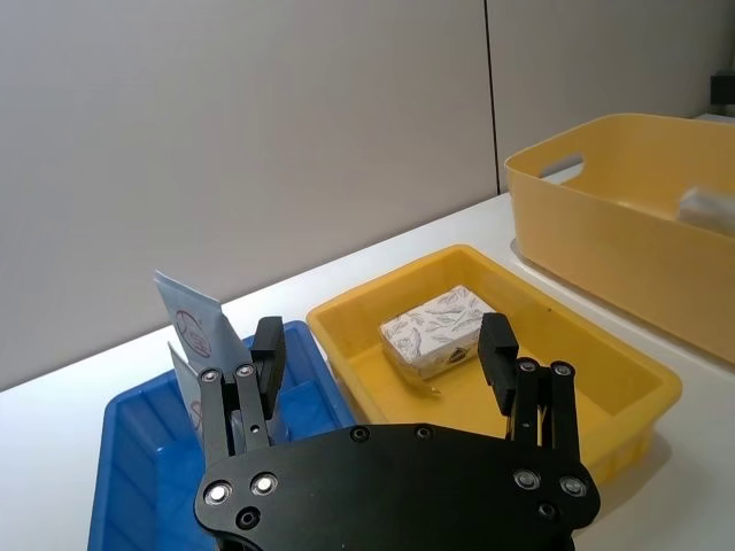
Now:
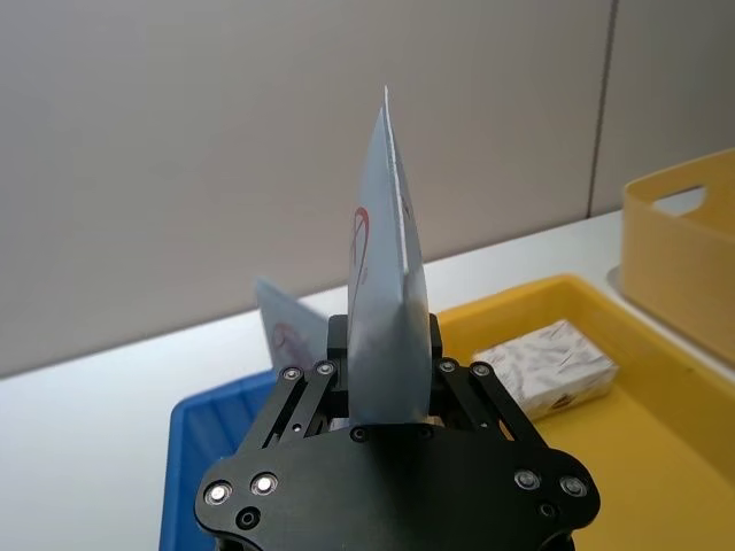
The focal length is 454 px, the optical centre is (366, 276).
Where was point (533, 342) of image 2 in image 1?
[433, 307]
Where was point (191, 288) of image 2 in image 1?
[125, 299]
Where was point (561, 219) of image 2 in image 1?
[474, 198]
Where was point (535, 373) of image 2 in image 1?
[432, 333]
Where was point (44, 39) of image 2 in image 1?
out of view
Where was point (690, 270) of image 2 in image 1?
[560, 227]
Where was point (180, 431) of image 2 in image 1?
[113, 424]
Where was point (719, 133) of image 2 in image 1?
[606, 106]
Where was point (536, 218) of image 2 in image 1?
[451, 199]
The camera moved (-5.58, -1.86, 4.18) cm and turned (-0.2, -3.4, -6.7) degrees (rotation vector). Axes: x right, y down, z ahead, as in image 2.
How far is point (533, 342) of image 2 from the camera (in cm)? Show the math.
Match in image 1: (433, 307)
Lens distortion: small
Corrected for the turn = (433, 307) rotated by (0.2, 3.4, 6.7) degrees = (457, 315)
Disparity in x = 457 - 533 = -76 px
Pixels from centre = 457 - 366 = 91 px
Depth = (focal length * move right - pixels from centre * move ahead) / disparity = (454 * (-5.58) - 91 * 4.18) / (-76) = (-2533.32 - 380.38) / (-76) = -2913.7 / (-76) = 38.3 cm
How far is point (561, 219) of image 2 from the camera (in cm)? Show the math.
Match in image 1: (474, 198)
Lens distortion: small
Corrected for the turn = (474, 198) rotated by (0.2, 3.4, 6.7) degrees = (512, 210)
Disparity in x = 512 - 561 = -49 px
Pixels from centre = 512 - 366 = 146 px
Depth = (focal length * move right - pixels from centre * move ahead) / disparity = (454 * (-5.58) - 146 * 4.18) / (-49) = (-2533.32 - 610.28) / (-49) = -3143.6 / (-49) = 64.2 cm
